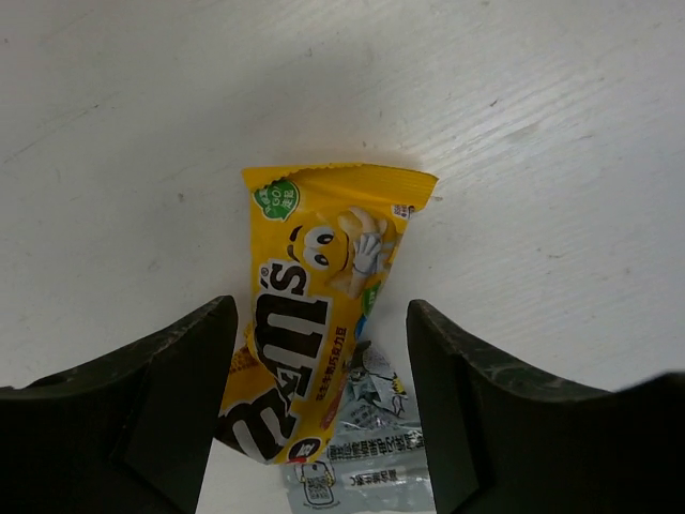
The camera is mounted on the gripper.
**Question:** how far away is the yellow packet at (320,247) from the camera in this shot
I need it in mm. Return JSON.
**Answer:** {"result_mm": 136}

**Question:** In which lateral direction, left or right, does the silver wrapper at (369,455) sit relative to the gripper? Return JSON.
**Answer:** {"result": "right"}

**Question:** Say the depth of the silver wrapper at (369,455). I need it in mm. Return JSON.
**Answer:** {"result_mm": 190}

